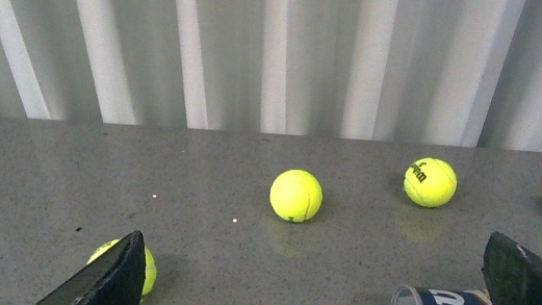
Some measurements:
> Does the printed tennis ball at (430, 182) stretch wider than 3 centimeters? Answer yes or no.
Yes
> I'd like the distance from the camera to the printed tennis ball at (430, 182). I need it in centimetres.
Roughly 56 centimeters
